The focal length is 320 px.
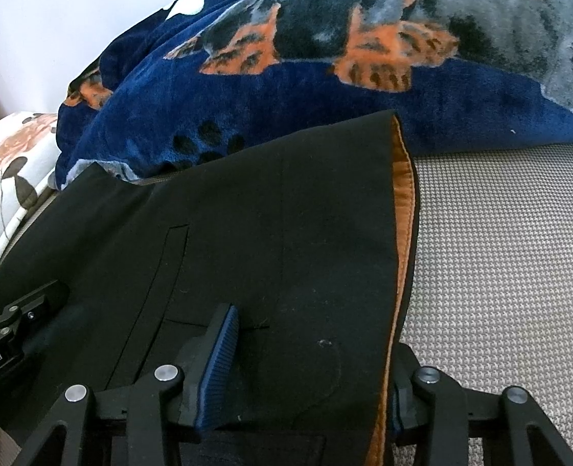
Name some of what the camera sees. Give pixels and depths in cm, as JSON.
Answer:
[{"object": "welt pocket", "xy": [174, 264], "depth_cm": 15.4}]

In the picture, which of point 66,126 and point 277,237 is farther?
point 66,126

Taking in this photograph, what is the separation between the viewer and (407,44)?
13.5 cm

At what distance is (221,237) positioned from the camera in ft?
0.489

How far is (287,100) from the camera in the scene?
6.86 inches

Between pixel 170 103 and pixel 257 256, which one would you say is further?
pixel 170 103

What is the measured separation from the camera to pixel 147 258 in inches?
6.57

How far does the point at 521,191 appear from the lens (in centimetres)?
15.3

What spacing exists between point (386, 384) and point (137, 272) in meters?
0.145

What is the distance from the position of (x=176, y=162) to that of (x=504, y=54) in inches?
9.06

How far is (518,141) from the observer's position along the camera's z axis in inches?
5.50

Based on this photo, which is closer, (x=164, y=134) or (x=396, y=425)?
(x=396, y=425)

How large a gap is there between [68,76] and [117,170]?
1.819ft

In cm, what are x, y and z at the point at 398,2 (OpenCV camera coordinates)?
(6.1, -12.7, 13.1)

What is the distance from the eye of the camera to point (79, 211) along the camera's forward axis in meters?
0.211

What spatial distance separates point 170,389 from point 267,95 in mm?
164

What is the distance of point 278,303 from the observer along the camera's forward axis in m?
0.113

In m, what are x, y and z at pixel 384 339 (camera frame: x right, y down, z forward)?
(0.028, 0.030, 0.084)
